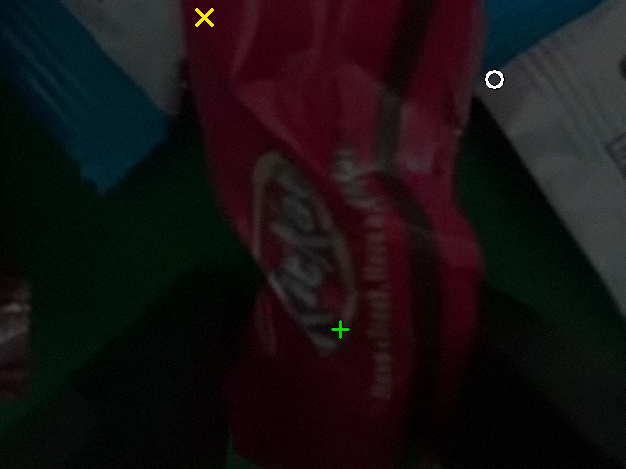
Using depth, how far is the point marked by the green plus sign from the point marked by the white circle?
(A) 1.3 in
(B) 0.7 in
A
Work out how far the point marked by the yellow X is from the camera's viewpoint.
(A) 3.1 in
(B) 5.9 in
A
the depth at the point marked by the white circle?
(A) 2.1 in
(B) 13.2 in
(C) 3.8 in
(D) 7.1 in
C
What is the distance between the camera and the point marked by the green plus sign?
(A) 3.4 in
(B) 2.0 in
A
